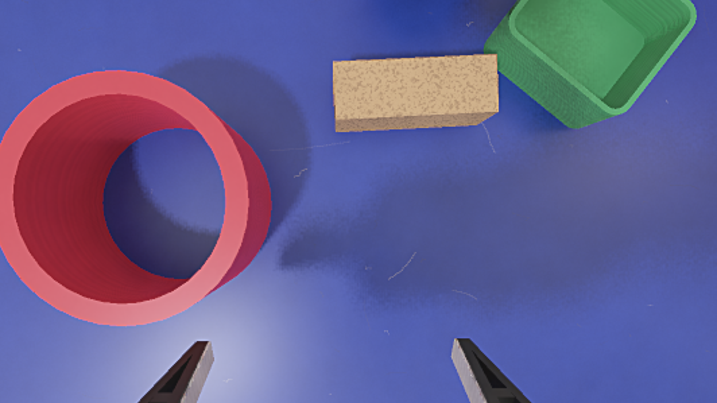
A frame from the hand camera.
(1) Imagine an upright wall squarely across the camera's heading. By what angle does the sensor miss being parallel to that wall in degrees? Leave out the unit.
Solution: 85
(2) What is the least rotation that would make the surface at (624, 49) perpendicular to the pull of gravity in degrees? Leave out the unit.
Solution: 0
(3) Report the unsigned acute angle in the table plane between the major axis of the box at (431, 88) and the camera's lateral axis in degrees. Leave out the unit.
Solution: 3
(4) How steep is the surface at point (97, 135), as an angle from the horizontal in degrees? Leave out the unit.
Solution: 90
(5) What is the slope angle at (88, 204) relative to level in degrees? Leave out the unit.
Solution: 90
